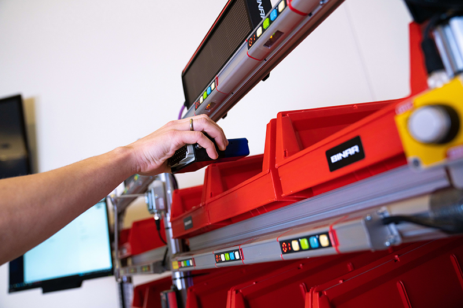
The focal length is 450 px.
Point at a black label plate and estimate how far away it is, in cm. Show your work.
Pixel: (345, 154)
Opposite edges: (328, 163), (362, 145)
Apparent size = √((362 − 328)² + (163 − 145)²) = 38 px
True size ≈ 5.9 cm
Depth = focal length × true size / apparent size = 450 × 5.9 / 38 = 69.9 cm
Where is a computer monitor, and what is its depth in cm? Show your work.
Pixel: (66, 255)
Opposite edges: (8, 290), (108, 229)
Apparent size = √((108 − 8)² + (290 − 229)²) = 117 px
True size ≈ 49.3 cm
Depth = focal length × true size / apparent size = 450 × 49.3 / 117 = 189.6 cm
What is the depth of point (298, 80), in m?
2.285
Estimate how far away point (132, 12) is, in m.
2.598
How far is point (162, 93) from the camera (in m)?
2.441
